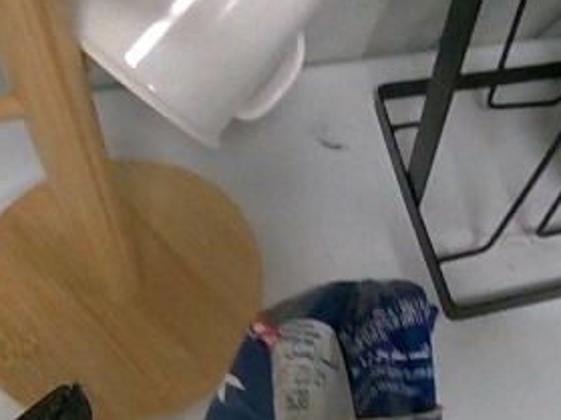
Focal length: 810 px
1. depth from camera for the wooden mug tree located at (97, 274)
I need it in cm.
around 32.3 cm
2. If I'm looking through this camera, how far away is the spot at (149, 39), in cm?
around 23.3 cm
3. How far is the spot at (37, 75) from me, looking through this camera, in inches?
around 8.6 in
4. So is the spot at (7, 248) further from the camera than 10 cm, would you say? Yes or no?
yes
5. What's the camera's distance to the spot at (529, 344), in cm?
around 35.2 cm
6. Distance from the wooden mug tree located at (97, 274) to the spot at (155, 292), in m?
around 0.031 m
